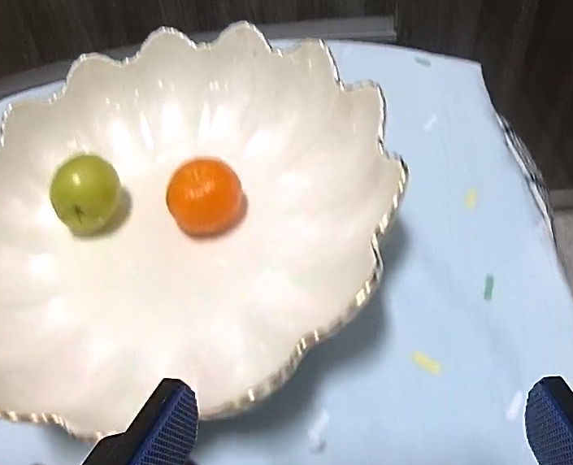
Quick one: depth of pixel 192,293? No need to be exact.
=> 11 in
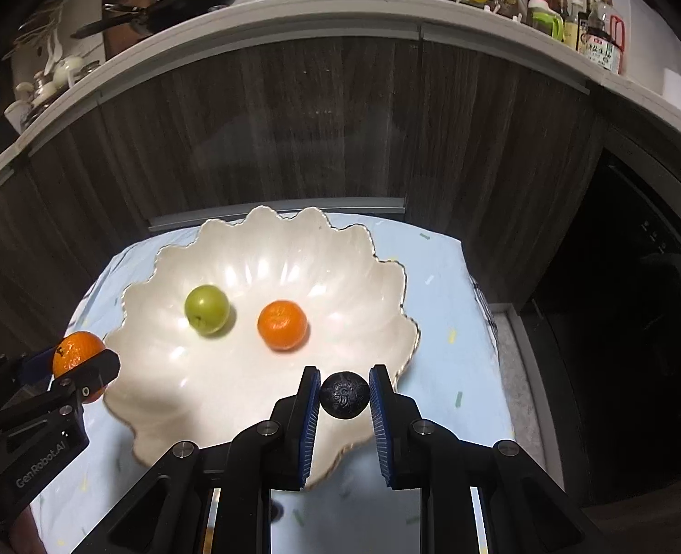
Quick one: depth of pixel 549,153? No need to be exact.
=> 16 in
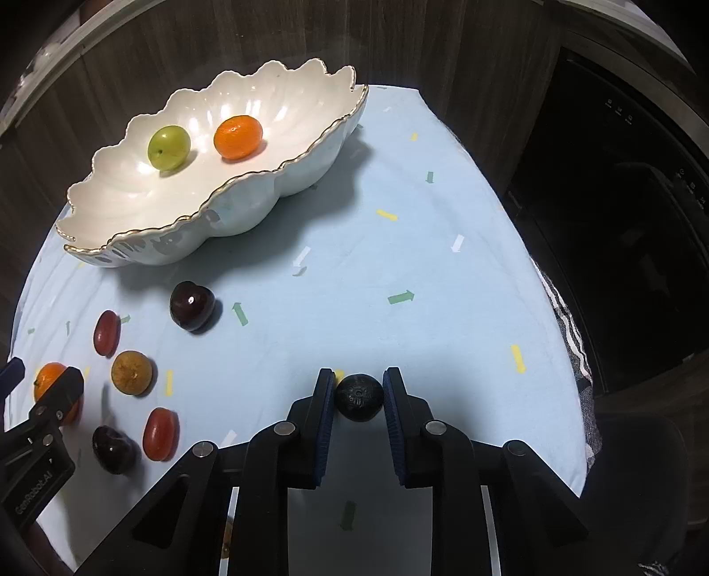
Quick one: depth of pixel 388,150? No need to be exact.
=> 8 in
